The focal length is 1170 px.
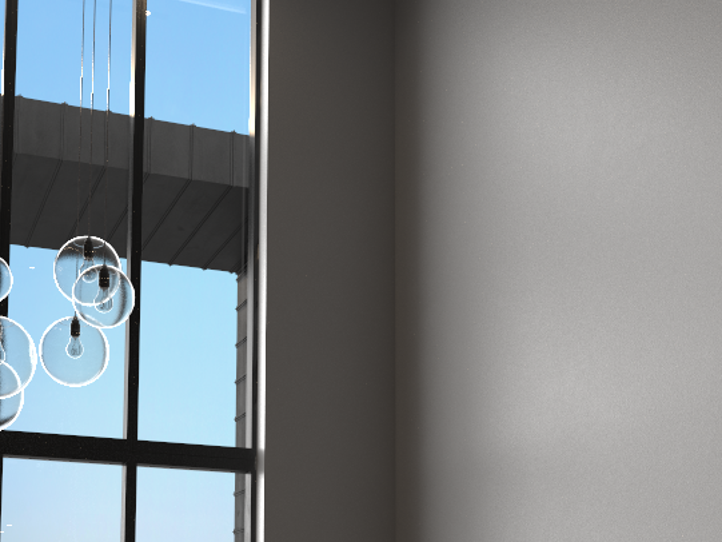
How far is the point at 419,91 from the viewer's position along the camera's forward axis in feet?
27.9

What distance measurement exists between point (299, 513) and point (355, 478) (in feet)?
1.58

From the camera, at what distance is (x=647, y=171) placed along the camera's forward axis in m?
5.93

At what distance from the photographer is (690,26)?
19.1 feet

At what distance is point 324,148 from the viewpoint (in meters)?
8.52

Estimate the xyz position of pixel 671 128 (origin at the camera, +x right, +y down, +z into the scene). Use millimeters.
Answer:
(1428, -624, 5818)

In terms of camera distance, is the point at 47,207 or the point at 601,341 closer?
the point at 601,341

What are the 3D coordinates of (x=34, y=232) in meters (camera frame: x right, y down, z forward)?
(-2.14, -0.25, 7.76)

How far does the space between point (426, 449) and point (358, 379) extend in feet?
2.52

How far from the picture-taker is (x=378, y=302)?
8.33m

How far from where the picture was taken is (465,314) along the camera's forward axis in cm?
741

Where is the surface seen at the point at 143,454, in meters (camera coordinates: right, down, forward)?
(-1.41, 1.16, 7.48)

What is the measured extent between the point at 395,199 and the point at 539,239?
205 cm

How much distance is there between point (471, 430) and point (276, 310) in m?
1.68

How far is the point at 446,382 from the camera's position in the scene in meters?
7.50

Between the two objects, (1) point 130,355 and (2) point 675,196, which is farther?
(1) point 130,355

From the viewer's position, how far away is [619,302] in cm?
595

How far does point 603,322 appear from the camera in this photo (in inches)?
238

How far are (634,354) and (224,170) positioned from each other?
3.68 metres

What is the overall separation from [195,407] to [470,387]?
1.90 m

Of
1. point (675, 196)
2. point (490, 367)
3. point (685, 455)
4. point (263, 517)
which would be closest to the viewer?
point (685, 455)

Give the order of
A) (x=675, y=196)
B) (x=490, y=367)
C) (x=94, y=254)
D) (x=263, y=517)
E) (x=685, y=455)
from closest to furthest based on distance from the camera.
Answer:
(x=94, y=254)
(x=685, y=455)
(x=675, y=196)
(x=490, y=367)
(x=263, y=517)
